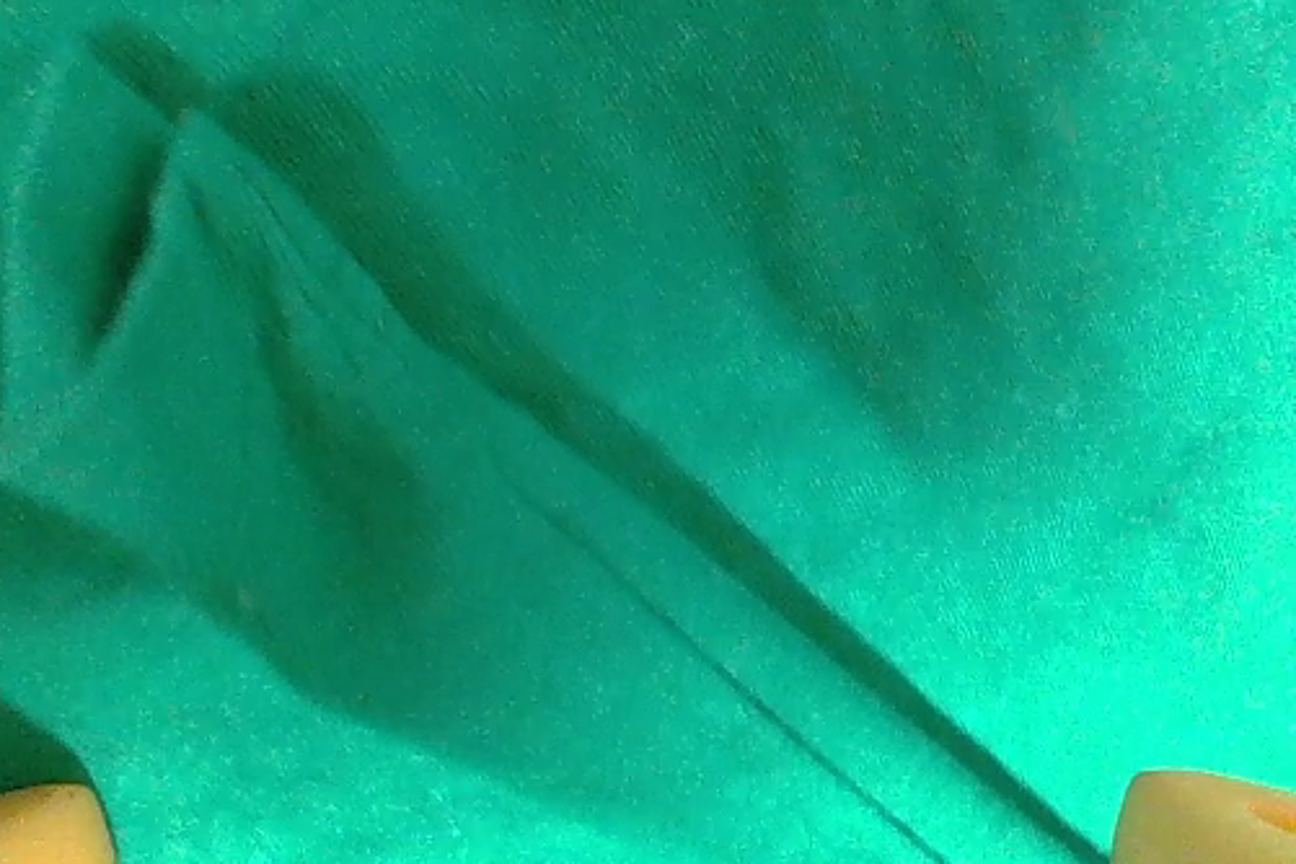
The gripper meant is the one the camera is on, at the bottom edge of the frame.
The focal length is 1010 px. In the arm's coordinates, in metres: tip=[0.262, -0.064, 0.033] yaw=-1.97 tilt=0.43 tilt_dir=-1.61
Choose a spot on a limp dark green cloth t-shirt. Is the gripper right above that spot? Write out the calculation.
Limp dark green cloth t-shirt: at (609, 391)
Going straight down, the gripper lands at: (538, 722)
Offset right in the picture: about 0.009 m
Offset up in the picture: about 0.036 m
Picture right, in the arm's axes = (cos(yaw), sin(yaw)) = (cos(-1.97), sin(-1.97)) = (-0.389, -0.921)
Picture up, in the arm's axes = (-sin(yaw), cos(yaw)) = (0.921, -0.389)
Move = offset right * picture right + offset up * picture up = 0.009 * (-0.389, -0.921) + 0.036 * (0.921, -0.389) = (0.030, -0.022) m
Goal = tip + move = (0.262, -0.064) + (0.030, -0.022) = (0.292, -0.086) m
Distance to move = sqrt(0.030^2 + (-0.022)^2) = 0.037 m
Lined up (within 0.02 m)? 0.037 >= 0.02, so no
